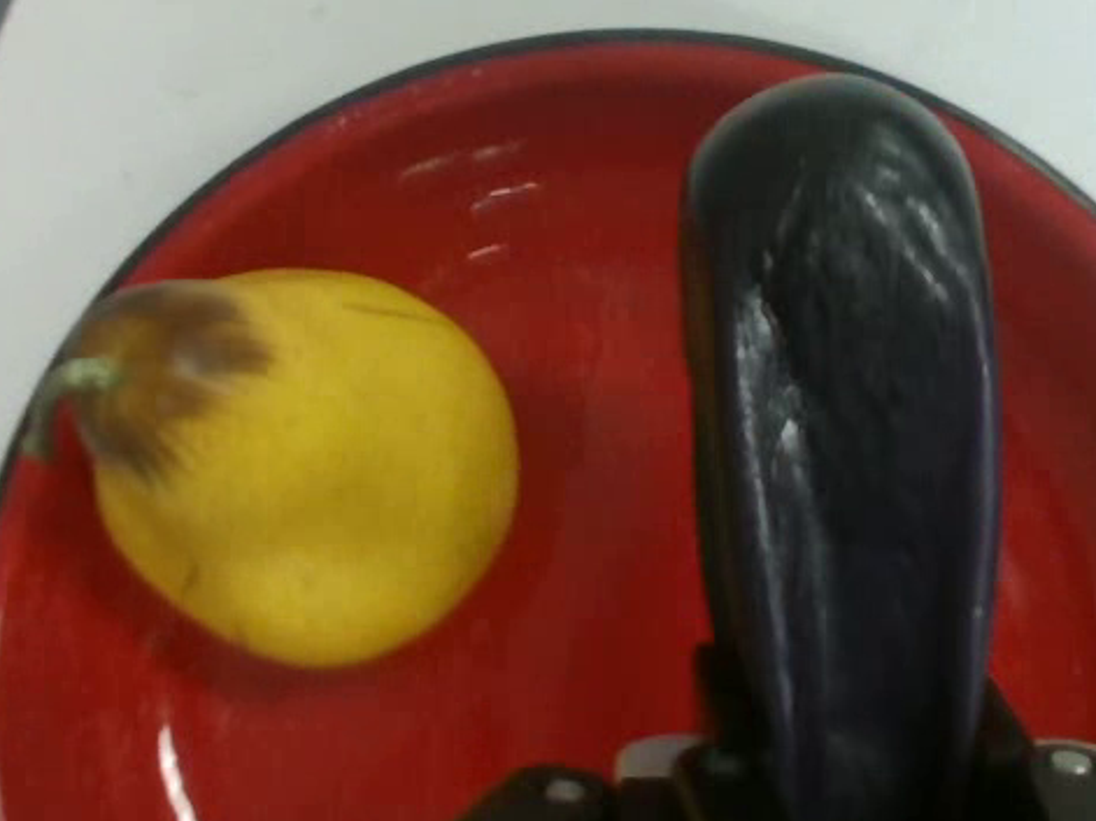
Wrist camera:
Between the yellow pear and the red plate, the one that lies farther from the camera is the red plate.
